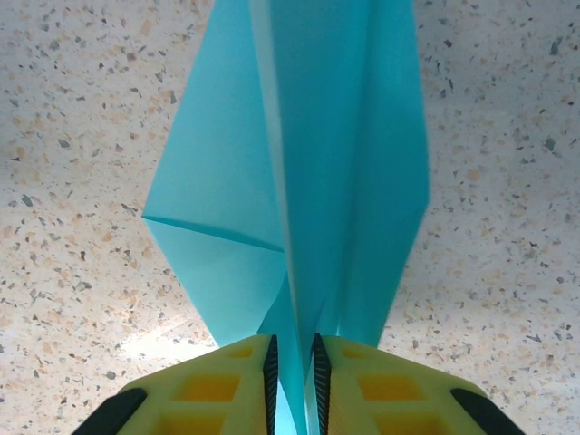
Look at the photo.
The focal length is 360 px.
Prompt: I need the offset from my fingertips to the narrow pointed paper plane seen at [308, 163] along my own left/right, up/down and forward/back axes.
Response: right by 4 millimetres, up by 38 millimetres, forward by 45 millimetres

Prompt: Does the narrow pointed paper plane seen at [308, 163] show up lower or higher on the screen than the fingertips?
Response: higher

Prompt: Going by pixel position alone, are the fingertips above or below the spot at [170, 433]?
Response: above

